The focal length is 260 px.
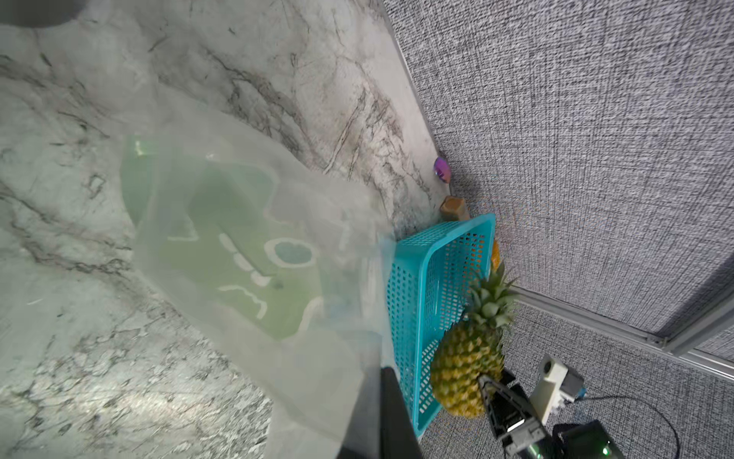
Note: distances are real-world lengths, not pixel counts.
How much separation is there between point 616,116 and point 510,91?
13.7cm

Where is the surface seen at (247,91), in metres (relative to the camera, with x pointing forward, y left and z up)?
(0.243, 0.121, 0.126)

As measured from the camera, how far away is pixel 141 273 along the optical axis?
0.21 metres

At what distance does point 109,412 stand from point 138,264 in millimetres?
121

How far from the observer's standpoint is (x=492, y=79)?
15.13 inches

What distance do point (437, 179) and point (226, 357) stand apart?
1.462 ft

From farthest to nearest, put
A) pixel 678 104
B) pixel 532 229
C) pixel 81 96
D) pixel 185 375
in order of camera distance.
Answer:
pixel 532 229 → pixel 678 104 → pixel 185 375 → pixel 81 96

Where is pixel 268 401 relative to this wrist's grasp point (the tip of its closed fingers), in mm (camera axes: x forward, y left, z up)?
(238, 140, -154)

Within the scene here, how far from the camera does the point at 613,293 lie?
2.136ft

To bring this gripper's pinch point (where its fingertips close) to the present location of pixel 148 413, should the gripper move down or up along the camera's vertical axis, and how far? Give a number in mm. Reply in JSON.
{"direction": "down", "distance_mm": 106}

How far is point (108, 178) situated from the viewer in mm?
188

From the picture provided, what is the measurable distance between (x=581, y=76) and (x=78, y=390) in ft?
1.95

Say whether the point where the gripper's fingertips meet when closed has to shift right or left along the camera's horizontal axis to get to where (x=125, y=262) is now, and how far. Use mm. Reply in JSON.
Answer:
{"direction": "left", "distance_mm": 200}

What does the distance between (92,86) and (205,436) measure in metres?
0.32

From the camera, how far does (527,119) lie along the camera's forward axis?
0.41 meters

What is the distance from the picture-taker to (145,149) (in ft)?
0.65

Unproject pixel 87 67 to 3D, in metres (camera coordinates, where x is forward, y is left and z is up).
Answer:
(0.171, 0.192, 0.104)

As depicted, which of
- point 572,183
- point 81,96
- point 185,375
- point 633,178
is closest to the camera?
point 81,96

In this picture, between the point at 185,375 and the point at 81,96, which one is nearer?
the point at 81,96

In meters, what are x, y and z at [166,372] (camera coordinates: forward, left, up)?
(0.242, 0.197, -0.122)

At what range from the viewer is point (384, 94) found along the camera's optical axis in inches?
14.77

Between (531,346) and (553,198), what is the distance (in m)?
0.54

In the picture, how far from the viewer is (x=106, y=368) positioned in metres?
0.21

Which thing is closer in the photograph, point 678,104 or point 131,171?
point 131,171

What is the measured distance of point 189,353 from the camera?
0.25 metres

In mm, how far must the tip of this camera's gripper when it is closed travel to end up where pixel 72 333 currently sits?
248
